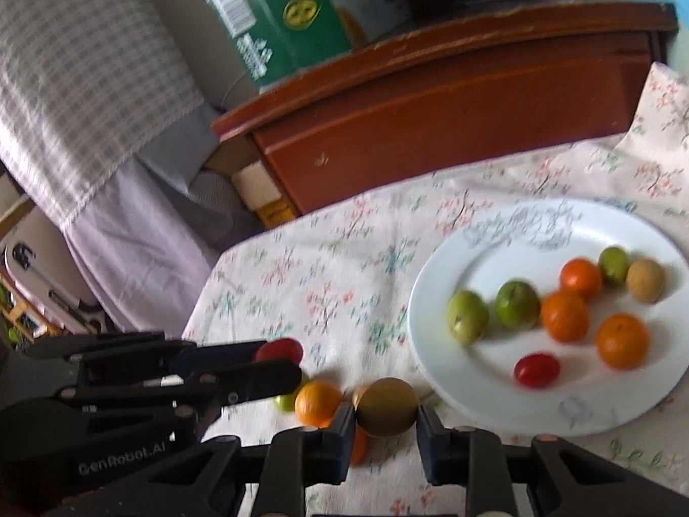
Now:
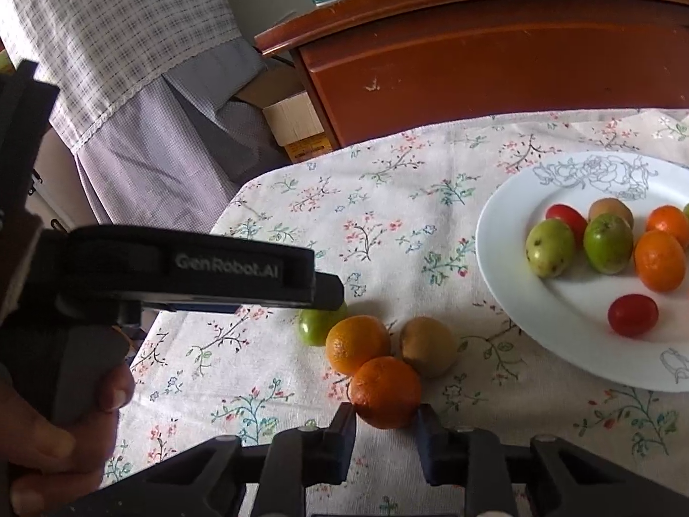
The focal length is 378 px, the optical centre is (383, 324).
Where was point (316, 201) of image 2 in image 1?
[283, 273]
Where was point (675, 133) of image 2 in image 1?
[606, 165]
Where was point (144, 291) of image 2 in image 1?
moved
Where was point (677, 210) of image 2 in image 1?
[586, 261]
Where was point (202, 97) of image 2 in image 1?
[173, 172]
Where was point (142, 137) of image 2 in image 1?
[124, 214]
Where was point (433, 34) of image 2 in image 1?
[367, 106]
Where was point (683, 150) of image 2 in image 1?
[614, 181]
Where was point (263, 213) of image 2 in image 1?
[239, 286]
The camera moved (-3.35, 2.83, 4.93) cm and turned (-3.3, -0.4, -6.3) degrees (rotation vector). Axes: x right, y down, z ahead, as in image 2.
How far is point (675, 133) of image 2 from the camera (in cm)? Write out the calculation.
Match in image 1: (606, 165)
Lens distortion: too large to triangulate
Depth by eye: about 23.1 cm
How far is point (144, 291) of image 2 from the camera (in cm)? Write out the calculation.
Match in image 1: it moved, so can't triangulate
Depth by eye: about 9.0 cm
